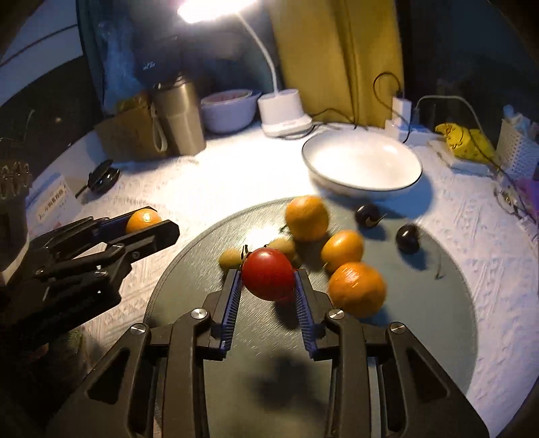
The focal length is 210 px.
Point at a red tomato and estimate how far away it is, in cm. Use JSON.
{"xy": [266, 270], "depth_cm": 11.1}
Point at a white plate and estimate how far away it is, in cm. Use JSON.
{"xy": [356, 163], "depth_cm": 28.4}
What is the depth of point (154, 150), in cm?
37.7
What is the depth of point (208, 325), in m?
0.07
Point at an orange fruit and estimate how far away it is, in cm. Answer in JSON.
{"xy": [356, 288], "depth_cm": 12.1}
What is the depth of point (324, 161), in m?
0.29
